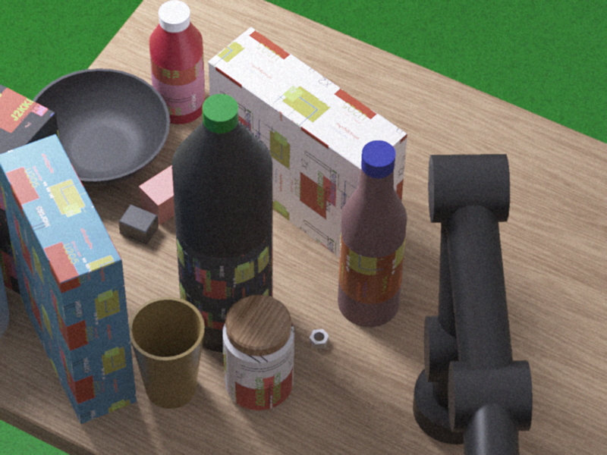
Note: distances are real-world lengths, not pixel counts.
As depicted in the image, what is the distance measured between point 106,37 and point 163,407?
1.453 meters

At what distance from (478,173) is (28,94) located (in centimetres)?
158.6

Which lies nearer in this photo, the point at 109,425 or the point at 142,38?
the point at 109,425

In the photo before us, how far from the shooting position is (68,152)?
207.6cm

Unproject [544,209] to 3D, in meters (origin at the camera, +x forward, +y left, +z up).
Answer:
(2.046, -0.241, 0.018)

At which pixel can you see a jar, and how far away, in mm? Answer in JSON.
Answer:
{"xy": [259, 352], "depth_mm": 1821}

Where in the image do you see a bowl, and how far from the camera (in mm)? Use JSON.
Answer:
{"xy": [107, 123], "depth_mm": 2099}

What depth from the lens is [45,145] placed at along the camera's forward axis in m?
1.793

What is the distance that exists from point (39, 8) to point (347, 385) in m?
1.540

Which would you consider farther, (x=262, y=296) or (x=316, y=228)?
(x=316, y=228)

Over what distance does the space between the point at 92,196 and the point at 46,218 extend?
0.304 meters

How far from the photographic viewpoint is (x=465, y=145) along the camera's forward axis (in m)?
2.093

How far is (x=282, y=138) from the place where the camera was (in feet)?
6.355

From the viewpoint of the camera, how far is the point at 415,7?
10.866 feet

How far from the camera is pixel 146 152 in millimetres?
2066

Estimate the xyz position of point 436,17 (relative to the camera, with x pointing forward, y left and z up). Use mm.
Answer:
(3300, -215, 339)

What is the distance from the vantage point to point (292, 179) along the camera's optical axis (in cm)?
197.4

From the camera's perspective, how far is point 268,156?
5.829ft

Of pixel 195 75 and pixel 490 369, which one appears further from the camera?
pixel 195 75
